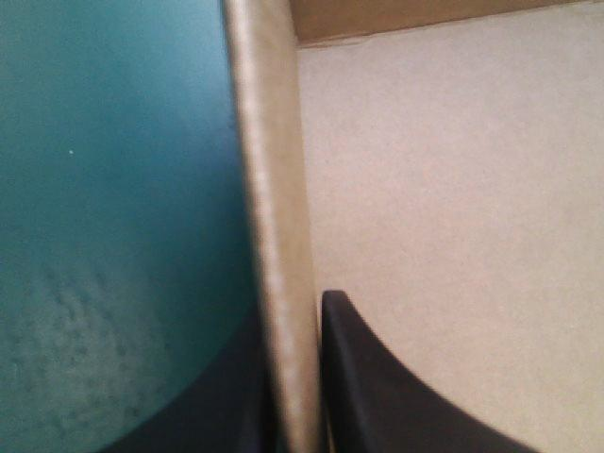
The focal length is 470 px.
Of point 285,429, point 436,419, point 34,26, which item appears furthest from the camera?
point 34,26

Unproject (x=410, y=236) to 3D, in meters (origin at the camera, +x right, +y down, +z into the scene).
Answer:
(0.039, 0.012, 0.165)

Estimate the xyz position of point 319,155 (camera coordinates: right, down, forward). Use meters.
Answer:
(0.007, -0.017, 0.163)

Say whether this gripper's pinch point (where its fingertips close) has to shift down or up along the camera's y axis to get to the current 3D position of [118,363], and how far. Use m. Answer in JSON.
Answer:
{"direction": "down", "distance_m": 0.028}

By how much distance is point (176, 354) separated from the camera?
6.89 inches

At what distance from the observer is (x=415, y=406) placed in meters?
0.069

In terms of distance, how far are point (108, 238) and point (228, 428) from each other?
4.85 inches

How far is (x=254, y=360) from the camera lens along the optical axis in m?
0.084

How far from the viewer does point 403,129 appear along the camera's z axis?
163mm

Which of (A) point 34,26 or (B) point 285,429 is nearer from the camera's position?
(B) point 285,429

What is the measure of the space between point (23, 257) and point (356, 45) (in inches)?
5.51

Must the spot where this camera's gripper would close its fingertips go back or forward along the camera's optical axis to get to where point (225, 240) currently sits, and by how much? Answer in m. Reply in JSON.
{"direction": "forward", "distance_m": 0.052}

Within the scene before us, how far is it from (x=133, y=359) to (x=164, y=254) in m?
0.041

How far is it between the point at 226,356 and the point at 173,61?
0.380 feet

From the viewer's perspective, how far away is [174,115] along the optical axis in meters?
0.168

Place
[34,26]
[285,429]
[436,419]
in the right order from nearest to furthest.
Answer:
1. [436,419]
2. [285,429]
3. [34,26]

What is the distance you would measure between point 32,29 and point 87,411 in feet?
0.455

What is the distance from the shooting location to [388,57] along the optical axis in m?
0.162

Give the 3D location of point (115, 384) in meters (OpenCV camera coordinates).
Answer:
(-0.068, 0.068, 0.175)

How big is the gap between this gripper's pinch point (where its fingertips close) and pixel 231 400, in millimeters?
49

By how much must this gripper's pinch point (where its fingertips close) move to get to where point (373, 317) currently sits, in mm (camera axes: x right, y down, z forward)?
(25, 9, 47)

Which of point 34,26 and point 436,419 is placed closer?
point 436,419

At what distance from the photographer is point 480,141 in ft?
0.534

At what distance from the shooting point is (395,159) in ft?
0.535

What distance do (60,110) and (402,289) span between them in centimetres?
13.6

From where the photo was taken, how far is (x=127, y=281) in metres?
0.172
